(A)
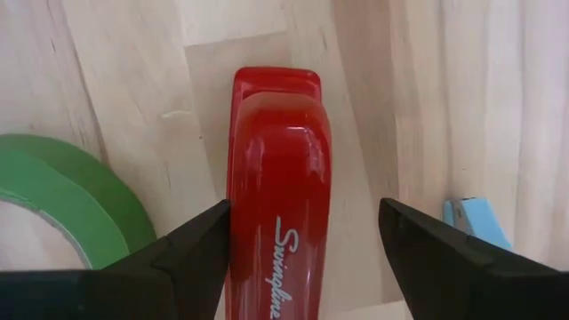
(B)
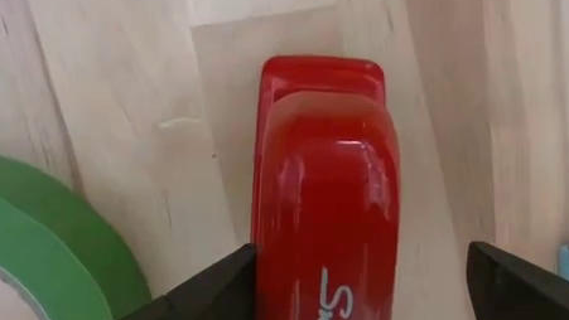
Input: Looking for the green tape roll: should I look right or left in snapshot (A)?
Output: Left.
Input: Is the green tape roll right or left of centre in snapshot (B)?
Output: Left.
